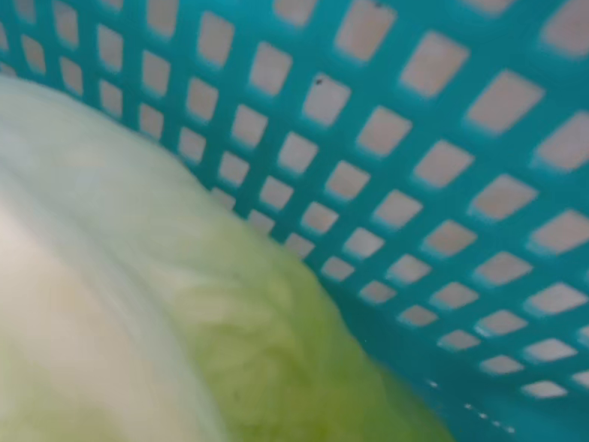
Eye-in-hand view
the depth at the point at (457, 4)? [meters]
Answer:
0.081 meters.
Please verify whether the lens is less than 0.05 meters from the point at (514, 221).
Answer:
No.
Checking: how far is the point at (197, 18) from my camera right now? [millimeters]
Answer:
92 millimeters.
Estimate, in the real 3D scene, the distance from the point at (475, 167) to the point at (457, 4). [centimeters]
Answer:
2.6 centimeters.
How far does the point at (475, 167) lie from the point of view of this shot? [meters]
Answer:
0.098 meters.
